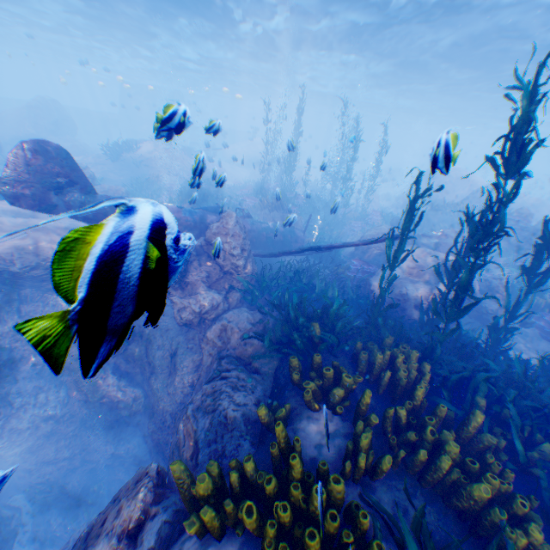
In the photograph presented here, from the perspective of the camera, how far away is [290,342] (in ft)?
20.0

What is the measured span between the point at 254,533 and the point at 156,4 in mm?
29477

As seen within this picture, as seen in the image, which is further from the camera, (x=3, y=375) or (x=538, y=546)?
(x=3, y=375)

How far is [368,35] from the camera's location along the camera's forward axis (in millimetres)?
19531

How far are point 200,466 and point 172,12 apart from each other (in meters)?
29.2

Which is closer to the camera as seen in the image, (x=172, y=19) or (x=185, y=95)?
(x=172, y=19)

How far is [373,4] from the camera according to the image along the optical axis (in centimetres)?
1576

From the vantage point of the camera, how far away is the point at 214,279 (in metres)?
8.84

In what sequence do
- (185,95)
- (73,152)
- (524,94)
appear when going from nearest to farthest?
(524,94), (73,152), (185,95)

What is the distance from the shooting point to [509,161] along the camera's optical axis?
13.7 feet

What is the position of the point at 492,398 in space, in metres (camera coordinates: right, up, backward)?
(3.87, -2.19, -4.88)

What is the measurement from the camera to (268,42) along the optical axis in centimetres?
2367

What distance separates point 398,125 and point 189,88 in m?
40.8

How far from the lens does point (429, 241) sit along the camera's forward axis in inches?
486

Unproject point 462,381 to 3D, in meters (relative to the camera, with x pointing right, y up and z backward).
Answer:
(3.45, -1.95, -5.05)

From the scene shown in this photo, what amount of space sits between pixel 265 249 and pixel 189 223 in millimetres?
3224

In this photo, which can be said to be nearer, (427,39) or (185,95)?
(427,39)

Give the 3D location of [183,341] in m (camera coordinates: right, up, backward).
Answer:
(-2.72, -1.98, -8.17)

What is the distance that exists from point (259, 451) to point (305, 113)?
2611 inches

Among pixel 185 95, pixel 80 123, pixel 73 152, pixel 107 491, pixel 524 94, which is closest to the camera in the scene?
pixel 524 94

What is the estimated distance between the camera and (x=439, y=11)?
15.4 meters

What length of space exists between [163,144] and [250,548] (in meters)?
27.2

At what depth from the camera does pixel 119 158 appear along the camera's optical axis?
72.0ft
